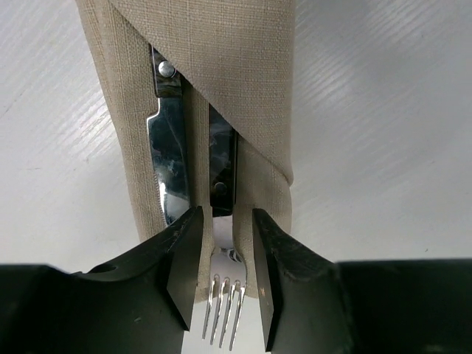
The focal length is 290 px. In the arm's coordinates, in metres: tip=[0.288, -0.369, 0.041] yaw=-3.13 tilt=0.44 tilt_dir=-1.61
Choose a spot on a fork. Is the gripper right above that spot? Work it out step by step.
Fork: at (228, 276)
Where the gripper would land: (226, 212)
Gap right in the picture ≈ 0.000 m
Gap up in the picture ≈ -0.044 m
Picture right, in the arm's axes = (cos(yaw), sin(yaw)) = (cos(-3.13), sin(-3.13)) = (-1.000, -0.012)
Picture up, in the arm's axes = (-sin(yaw), cos(yaw)) = (0.012, -1.000)
Move = gap right × picture right + gap up × picture up = 0.000 × (-1.000, -0.012) + (-0.044) × (0.012, -1.000) = (-0.001, 0.044) m
Goal = tip + move = (0.288, -0.369) + (-0.001, 0.044) = (0.287, -0.325) m
Length of the move = √((-0.001)² + 0.044²) = 0.044 m
Lined up (within 0.02 m)? 0.044 ≥ 0.02, so no
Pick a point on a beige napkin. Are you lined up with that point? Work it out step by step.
Beige napkin: at (230, 46)
Where the gripper would land: (226, 212)
Gap right in the picture ≈ 0.003 m
Gap up in the picture ≈ 0.078 m
Picture right, in the arm's axes = (cos(yaw), sin(yaw)) = (cos(-3.13), sin(-3.13)) = (-1.000, -0.012)
Picture up, in the arm's axes = (-sin(yaw), cos(yaw)) = (0.012, -1.000)
Move = gap right × picture right + gap up × picture up = 0.003 × (-1.000, -0.012) + 0.078 × (0.012, -1.000) = (-0.002, -0.078) m
Goal = tip + move = (0.288, -0.369) + (-0.002, -0.078) = (0.286, -0.447) m
Length of the move = √((-0.002)² + (-0.078)²) = 0.078 m
Lined up (within 0.02 m)? 0.078 ≥ 0.02, so no
